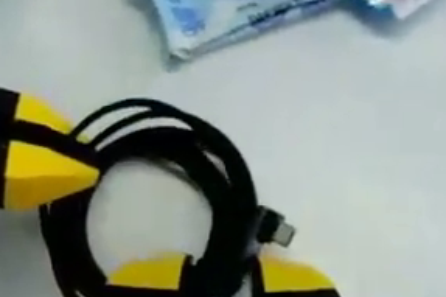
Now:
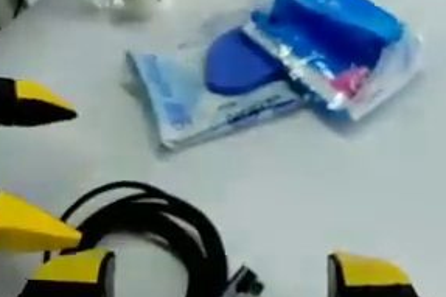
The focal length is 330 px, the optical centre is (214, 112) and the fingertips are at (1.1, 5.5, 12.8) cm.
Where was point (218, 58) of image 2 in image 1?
out of view
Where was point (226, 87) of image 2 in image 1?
out of view
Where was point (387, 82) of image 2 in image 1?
out of view
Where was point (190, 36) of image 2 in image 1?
out of view
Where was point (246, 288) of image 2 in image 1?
[269, 238]
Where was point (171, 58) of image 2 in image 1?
out of view
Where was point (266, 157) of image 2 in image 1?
[295, 63]
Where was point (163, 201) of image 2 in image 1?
[179, 122]
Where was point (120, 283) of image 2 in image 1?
[135, 219]
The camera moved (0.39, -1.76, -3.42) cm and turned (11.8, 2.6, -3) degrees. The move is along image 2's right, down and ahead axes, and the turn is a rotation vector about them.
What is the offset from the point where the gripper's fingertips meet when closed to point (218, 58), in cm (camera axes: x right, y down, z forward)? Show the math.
Match in image 1: out of view, so can't triangulate
Estimated depth ≈ 27.0 cm
Right of the camera = (x − centre x) × depth / focal length = (218 − 214) × 27.0 / 330 = 0.3 cm
Down from the camera = (y − centre y) × depth / focal length = (58 − 112) × 27.0 / 330 = -4.4 cm
From the fingertips = (right, down, depth) − fingertips = (0.3, -4.4, 27.0) − (1.1, 5.5, 12.8) = (-0.8, -9.9, 14.2) cm
Between the fingers? no
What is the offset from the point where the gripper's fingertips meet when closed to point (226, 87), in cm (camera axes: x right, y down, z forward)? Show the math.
Match in image 1: out of view, so can't triangulate
Estimated depth ≈ 24.6 cm
Right of the camera = (x − centre x) × depth / focal length = (226 − 214) × 24.6 / 330 = 0.9 cm
Down from the camera = (y − centre y) × depth / focal length = (87 − 112) × 24.6 / 330 = -1.9 cm
From the fingertips = (right, down, depth) − fingertips = (0.9, -1.9, 24.6) − (1.1, 5.5, 12.8) = (-0.2, -7.4, 11.8) cm
Between the fingers? no
